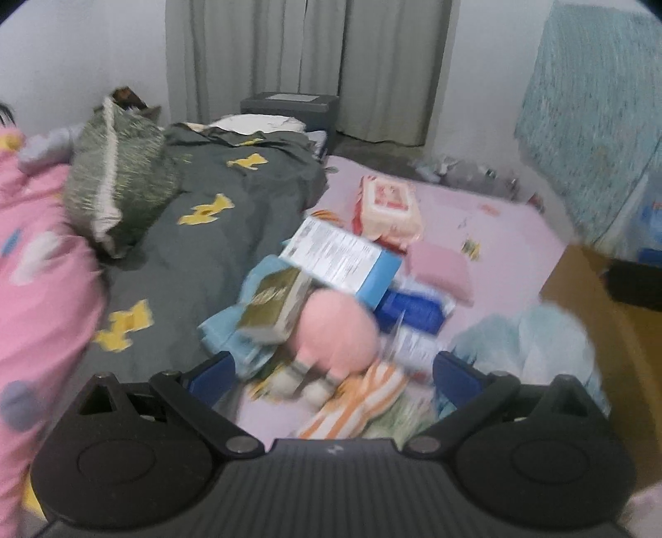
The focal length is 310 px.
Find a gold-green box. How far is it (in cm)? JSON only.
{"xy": [273, 306], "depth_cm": 26.8}
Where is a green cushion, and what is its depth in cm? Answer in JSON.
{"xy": [120, 178], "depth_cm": 38.0}
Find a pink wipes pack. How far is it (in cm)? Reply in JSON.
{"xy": [389, 203], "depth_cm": 50.2}
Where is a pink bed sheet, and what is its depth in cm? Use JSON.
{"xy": [497, 232], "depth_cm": 57.9}
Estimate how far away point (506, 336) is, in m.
0.271
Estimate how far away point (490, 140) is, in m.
1.857
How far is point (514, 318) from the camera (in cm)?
28.2
